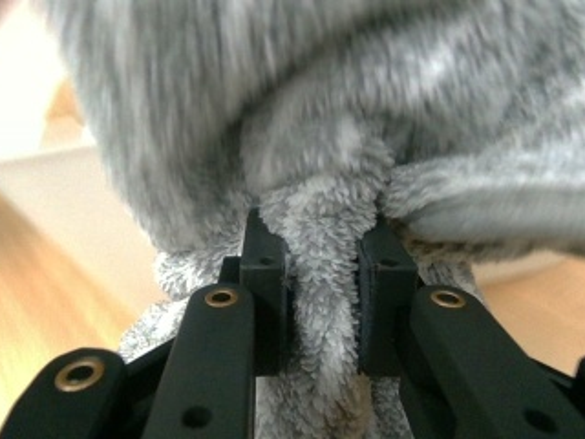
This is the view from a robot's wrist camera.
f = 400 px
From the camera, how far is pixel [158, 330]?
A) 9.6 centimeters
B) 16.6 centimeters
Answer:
A) 9.6 centimeters
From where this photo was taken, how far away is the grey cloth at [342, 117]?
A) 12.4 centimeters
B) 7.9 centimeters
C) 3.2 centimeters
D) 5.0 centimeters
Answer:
B) 7.9 centimeters
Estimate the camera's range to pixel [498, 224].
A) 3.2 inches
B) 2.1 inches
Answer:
A) 3.2 inches
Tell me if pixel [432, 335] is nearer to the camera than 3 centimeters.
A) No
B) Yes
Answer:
A) No
